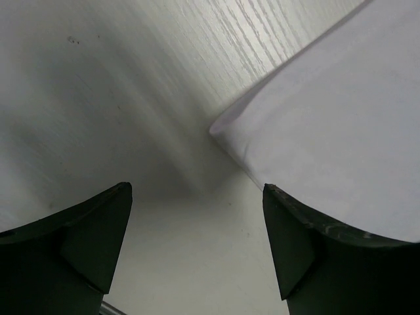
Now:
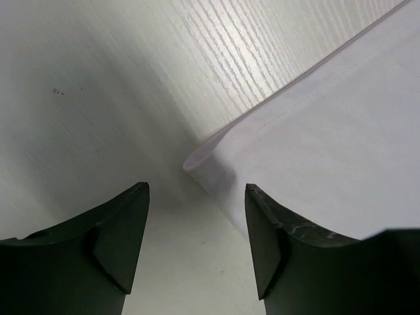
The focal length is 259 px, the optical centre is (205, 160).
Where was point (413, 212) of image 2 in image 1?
out of view
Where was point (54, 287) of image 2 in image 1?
on the gripper
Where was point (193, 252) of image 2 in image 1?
[219, 220]
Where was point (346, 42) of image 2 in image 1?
out of view
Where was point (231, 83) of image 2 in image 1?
[262, 36]
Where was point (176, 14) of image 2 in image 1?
out of view
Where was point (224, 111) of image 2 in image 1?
[253, 68]
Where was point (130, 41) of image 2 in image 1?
out of view
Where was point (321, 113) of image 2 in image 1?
[358, 68]
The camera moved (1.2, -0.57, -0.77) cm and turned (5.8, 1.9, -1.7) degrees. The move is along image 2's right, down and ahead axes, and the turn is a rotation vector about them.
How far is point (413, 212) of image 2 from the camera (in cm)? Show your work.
Same point in image 1: out of view, so can't triangulate
Depth by eye ≈ 21.2 cm
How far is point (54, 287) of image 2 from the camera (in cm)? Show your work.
Same point in image 1: it moves with the camera, so can't triangulate
Depth by eye ≈ 6.2 cm
